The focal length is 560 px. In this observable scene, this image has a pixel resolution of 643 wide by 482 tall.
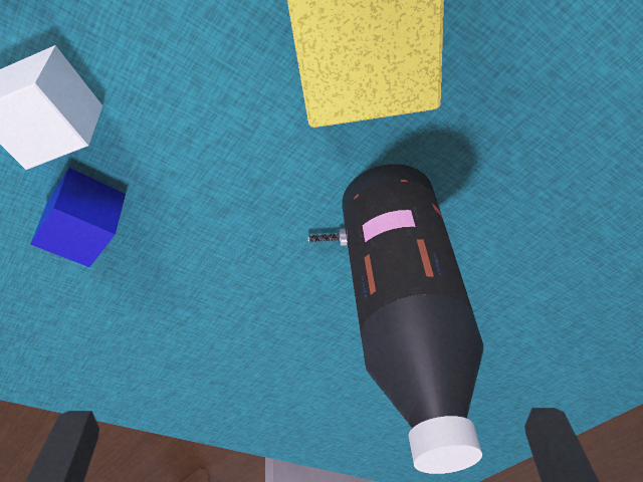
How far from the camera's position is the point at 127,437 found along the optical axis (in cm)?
202.7

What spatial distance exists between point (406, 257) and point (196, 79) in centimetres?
14.3

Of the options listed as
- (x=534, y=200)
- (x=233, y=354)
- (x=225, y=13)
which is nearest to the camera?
(x=225, y=13)

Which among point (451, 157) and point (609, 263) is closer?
point (451, 157)

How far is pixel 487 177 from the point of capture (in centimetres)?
35.4

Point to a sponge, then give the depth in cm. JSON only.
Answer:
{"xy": [368, 57], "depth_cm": 26.2}

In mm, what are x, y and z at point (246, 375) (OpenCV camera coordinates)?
(-68, 121, 504)

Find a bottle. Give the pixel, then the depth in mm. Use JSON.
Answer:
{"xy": [414, 312], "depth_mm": 264}

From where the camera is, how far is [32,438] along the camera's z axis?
1.979 meters

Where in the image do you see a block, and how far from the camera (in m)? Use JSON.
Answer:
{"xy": [79, 218], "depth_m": 0.308}

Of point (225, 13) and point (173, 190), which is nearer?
point (225, 13)

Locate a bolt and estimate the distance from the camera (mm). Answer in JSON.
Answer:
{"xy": [330, 237], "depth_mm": 373}

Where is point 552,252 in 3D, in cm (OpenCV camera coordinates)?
(17.1, 0.9, 41.2)

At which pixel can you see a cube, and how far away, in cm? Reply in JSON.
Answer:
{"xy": [45, 108], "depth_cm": 25.5}

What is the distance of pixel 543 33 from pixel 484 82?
3.7 cm

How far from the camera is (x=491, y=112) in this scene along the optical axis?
31.9 cm

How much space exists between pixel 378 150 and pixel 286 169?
5.6 cm

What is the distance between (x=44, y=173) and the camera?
1.072 ft

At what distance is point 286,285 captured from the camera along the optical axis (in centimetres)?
41.7

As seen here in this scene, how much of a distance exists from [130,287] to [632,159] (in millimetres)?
351

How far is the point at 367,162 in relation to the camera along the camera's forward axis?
0.338 metres

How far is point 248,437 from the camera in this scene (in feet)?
1.950
